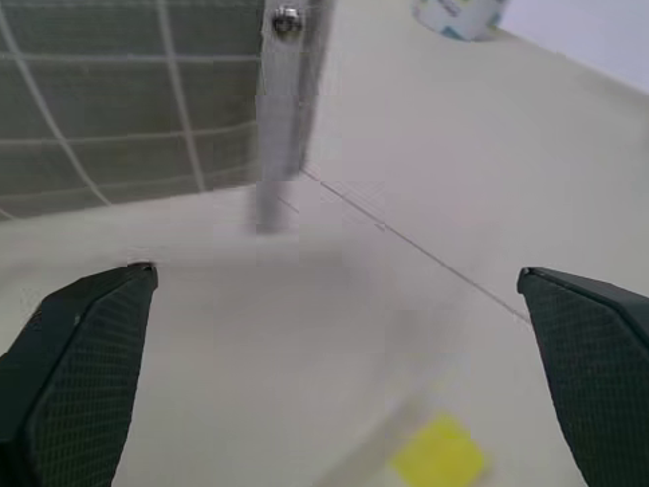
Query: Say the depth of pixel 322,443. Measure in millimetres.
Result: Roughly 212 millimetres
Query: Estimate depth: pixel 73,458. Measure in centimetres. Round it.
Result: Roughly 6 centimetres
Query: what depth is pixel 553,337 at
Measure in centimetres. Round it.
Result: Roughly 9 centimetres
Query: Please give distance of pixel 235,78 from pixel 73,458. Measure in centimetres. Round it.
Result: Roughly 12 centimetres
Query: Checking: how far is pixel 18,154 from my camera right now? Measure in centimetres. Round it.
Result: Roughly 16 centimetres
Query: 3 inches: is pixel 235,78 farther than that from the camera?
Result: Yes
